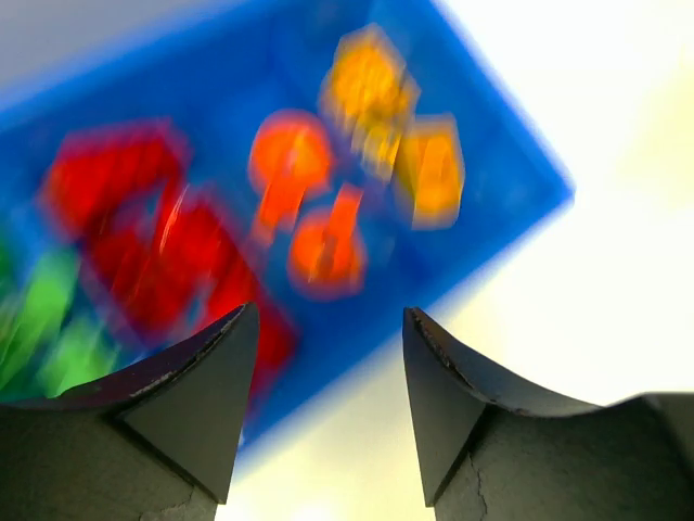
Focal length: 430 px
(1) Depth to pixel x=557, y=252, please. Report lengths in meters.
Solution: Around 0.34m.
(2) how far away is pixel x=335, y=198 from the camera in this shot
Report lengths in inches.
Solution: Around 11in.
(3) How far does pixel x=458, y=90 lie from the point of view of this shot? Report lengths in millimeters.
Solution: I'd estimate 278mm.
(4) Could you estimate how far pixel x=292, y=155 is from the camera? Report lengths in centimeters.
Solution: Depth: 28cm.
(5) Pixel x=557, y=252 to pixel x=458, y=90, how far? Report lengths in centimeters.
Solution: My estimate is 15cm.
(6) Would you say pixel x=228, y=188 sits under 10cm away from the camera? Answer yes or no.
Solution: no
